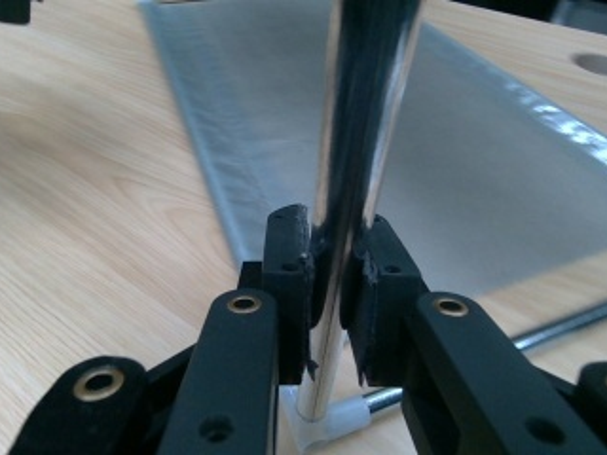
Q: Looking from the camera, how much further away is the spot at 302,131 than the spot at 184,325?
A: 0.110 m
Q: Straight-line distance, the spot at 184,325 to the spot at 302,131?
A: 0.163 m
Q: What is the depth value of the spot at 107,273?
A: 0.195 m
